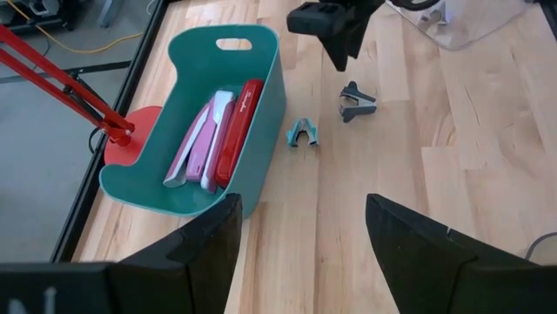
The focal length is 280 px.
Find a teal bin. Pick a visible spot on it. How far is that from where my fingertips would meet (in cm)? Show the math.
Where the fingertips would meet: pixel (307, 209), depth ≈ 11.0 cm
Teal bin: pixel (213, 69), depth ≈ 47.2 cm
Ahead = object depth - fingertip depth = 47.2 - 11.0 = 36.2 cm
Right of the fingertips ≈ -12.3 cm
Down from the fingertips ≈ -17.0 cm
Straight-line distance = √(ahead² + right² + down²) = √(36.2² + (-12.3)² + (-17.0)²) = 41.8 cm
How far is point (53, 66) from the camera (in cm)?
33.1
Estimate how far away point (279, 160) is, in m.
0.424
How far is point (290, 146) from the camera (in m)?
0.429
